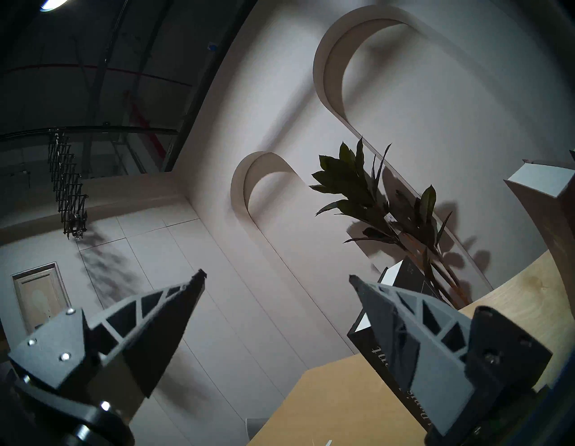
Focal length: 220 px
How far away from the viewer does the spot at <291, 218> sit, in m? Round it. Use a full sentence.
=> From where the picture was taken, the spot at <291, 218> is about 2.01 meters away.
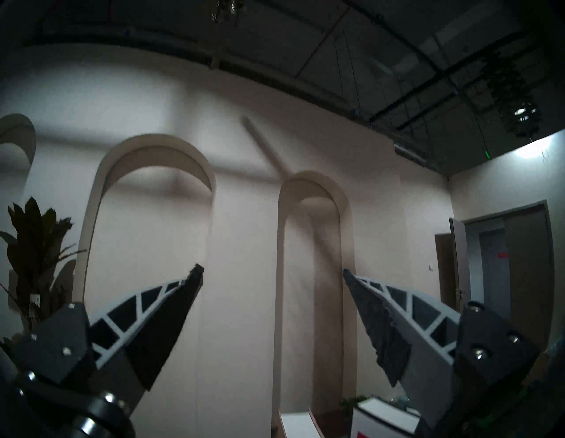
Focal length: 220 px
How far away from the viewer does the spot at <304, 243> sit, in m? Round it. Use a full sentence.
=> From where the picture was taken, the spot at <304, 243> is about 1.96 meters away.
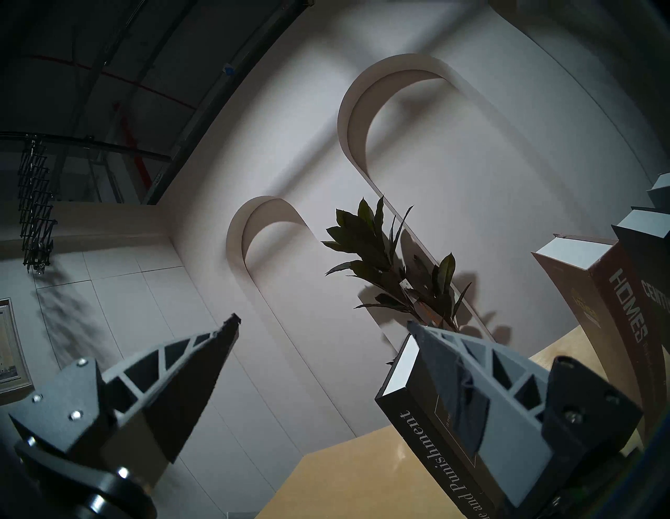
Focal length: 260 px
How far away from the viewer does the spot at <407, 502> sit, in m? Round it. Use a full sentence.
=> From where the picture was taken, the spot at <407, 502> is about 0.38 meters away.
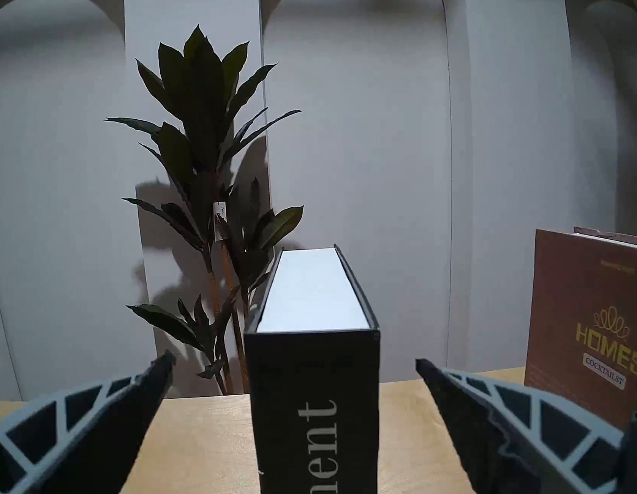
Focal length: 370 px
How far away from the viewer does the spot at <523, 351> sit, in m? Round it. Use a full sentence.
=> From where the picture was taken, the spot at <523, 351> is about 1.59 meters away.
